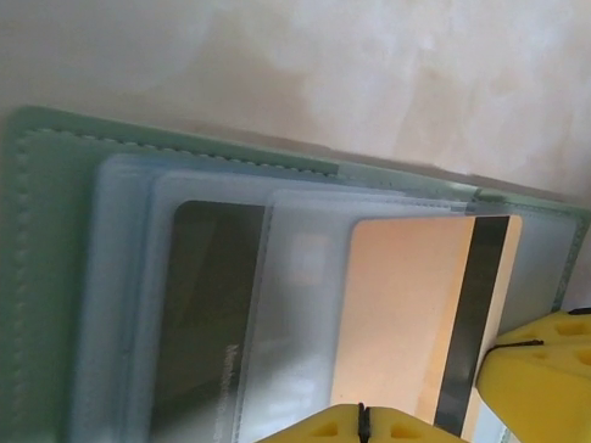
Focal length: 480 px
**Question:** If the image were rotated 90 degrees clockwise, would the dark card at x=204, y=314 be above or below the tan card at x=406, y=314?
**Answer:** above

**Question:** In a horizontally mirrored copy of this shot, the tan card at x=406, y=314 sits on which side of the dark card at x=204, y=314, left or right?
**Answer:** left

**Question:** To set a cup down as far from the card holder at x=53, y=265 as possible, which side of the image should it go on, left or right?
**Answer:** right

**Question:** If the wrist turned the camera toward the card holder at x=53, y=265, would it be turning right or left?
**Answer:** left

